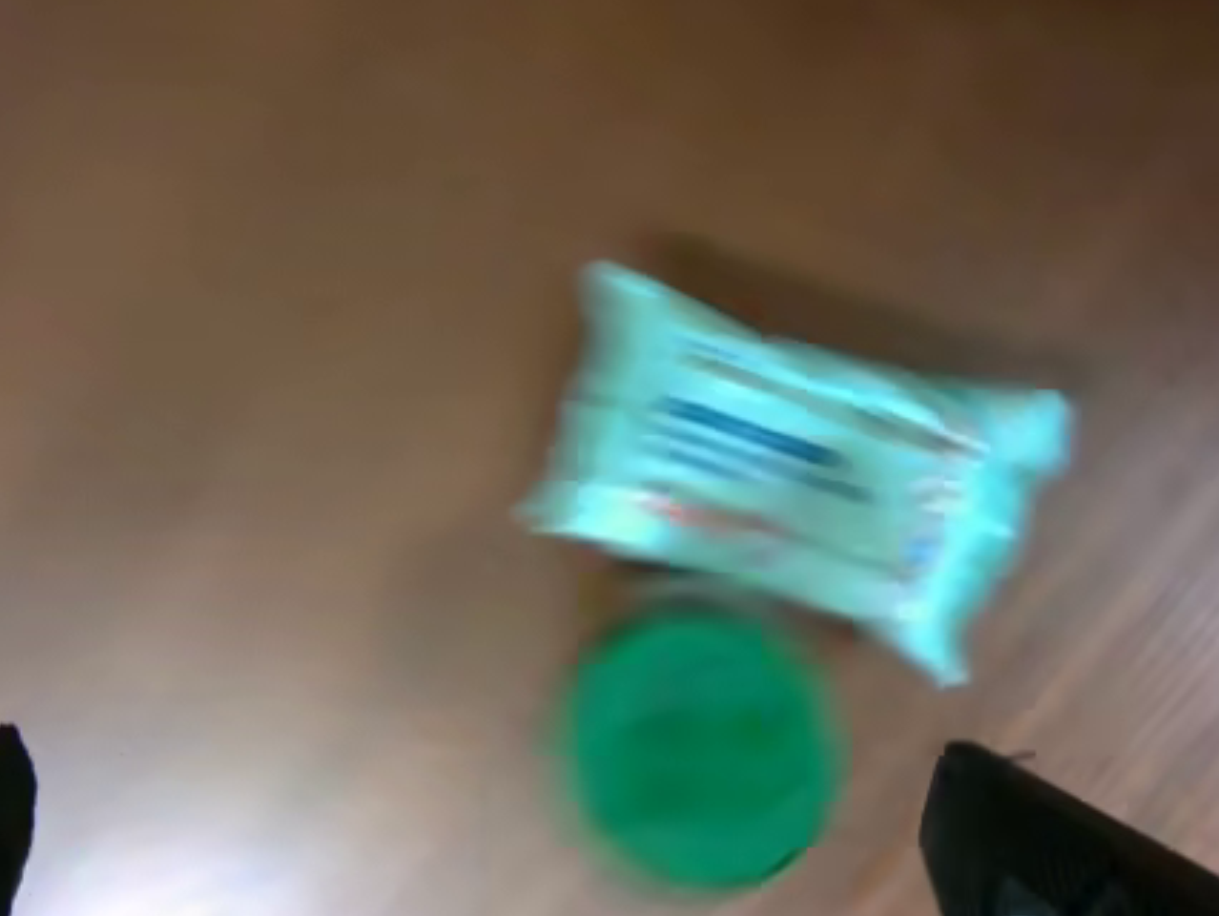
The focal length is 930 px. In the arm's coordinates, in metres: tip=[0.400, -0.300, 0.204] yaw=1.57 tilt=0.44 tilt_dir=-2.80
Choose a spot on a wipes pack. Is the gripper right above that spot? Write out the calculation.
Wipes pack: at (788, 468)
Where the gripper would land: (584, 543)
Gap right in the image ≈ 0.063 m
Gap up in the image ≈ 0.025 m
Image right, in the arm's axes = (cos(yaw), sin(yaw)) = (cos(1.57), sin(1.57)) = (0.001, 1.000)
Image up, in the arm's axes = (-sin(yaw), cos(yaw)) = (-1.000, 0.001)
Move = gap right × image right + gap up × image up = 0.063 × (0.001, 1.000) + 0.025 × (-1.000, 0.001) = (-0.025, 0.063) m
New position = tip + move = (0.400, -0.300) + (-0.025, 0.063) = (0.375, -0.237) m
Distance to move = √((-0.025)² + 0.063²) = 0.068 m
Lined up (within 0.02 m)? 0.068 ≥ 0.02, so no
